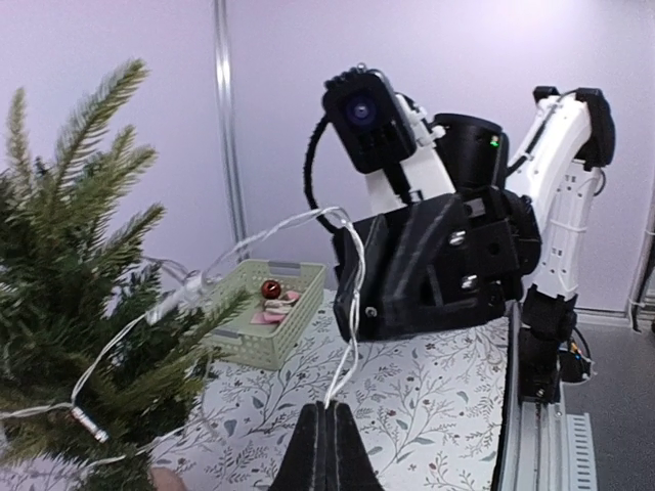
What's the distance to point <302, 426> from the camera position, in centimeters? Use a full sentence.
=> Along the camera's viewing axis, point <302, 426> is 7.8 centimeters out.
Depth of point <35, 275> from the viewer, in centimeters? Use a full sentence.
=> Point <35, 275> is at a depth of 15.6 centimeters.
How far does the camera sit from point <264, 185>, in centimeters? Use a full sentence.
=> The distance between the lens and point <264, 185> is 91.3 centimeters.
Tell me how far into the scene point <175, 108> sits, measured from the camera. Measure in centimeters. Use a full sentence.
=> Point <175, 108> appears at a camera distance of 73.9 centimeters.
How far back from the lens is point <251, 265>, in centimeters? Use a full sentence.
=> The range from the camera to point <251, 265> is 82.6 centimeters.
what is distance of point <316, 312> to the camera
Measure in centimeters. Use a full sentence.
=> Along the camera's viewing axis, point <316, 312> is 74.2 centimeters out.
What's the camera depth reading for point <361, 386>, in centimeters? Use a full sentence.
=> Looking through the camera, point <361, 386> is about 51.3 centimeters away.
